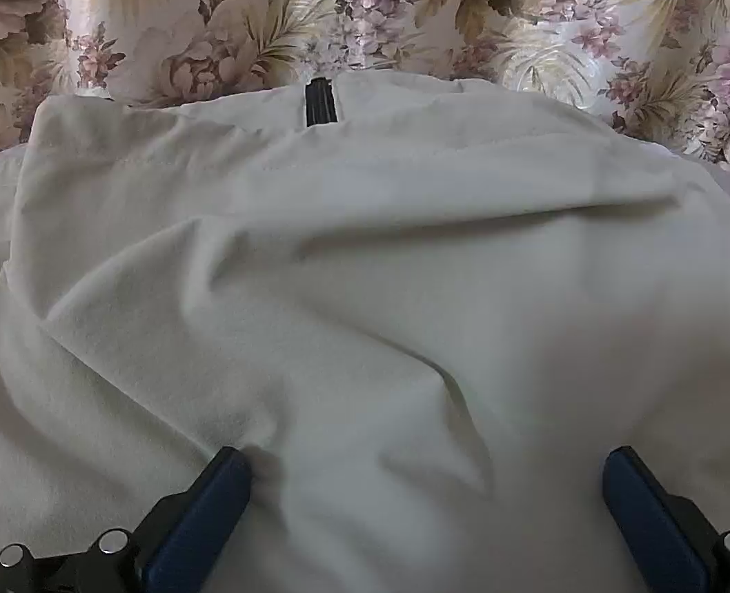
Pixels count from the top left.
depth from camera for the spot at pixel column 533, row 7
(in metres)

about 0.367 m

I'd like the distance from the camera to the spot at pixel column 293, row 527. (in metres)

about 0.091 m

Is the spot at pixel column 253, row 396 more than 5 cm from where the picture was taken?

yes

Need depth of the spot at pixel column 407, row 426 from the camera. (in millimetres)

about 101 mm

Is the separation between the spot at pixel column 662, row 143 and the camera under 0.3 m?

no

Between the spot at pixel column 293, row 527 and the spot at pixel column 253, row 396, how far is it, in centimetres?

about 3.6 cm

